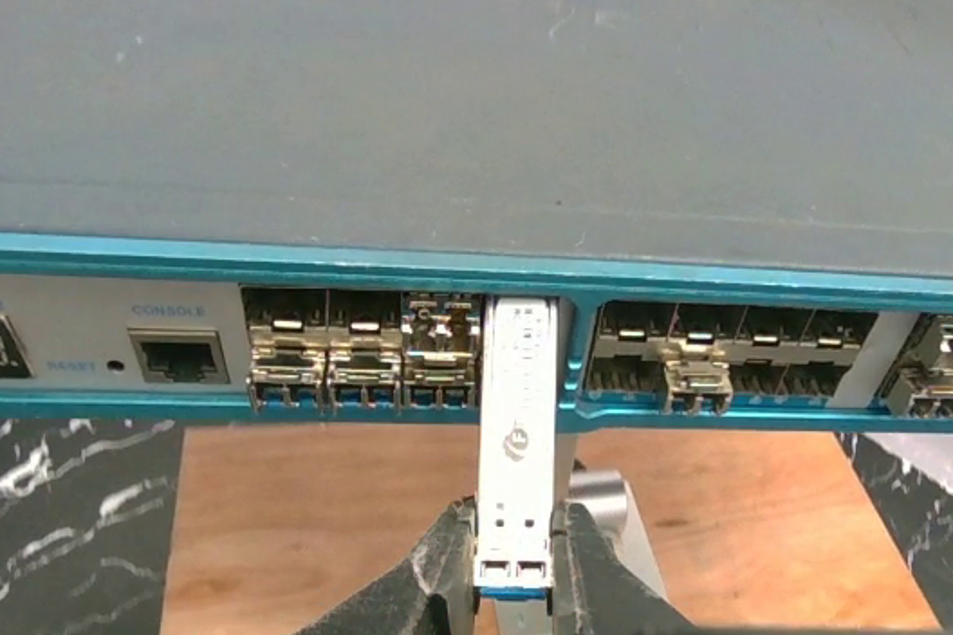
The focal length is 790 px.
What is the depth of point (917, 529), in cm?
53.6
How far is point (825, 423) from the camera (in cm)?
17.9
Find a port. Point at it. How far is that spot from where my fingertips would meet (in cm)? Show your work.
Where the fingertips would meet: pixel (513, 519), depth ≈ 14.9 cm
Port: pixel (179, 354), depth ≈ 14.9 cm
Forward = object depth − fingertip depth = 14.9 − 14.9 = 0.0 cm
Right of the fingertips ≈ -6.4 cm
Down from the fingertips ≈ -3.1 cm
Distance = √(forward² + right² + down²) = √(0.0² + (-6.4)² + (-3.1)²) = 7.1 cm
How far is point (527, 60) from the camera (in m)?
0.199
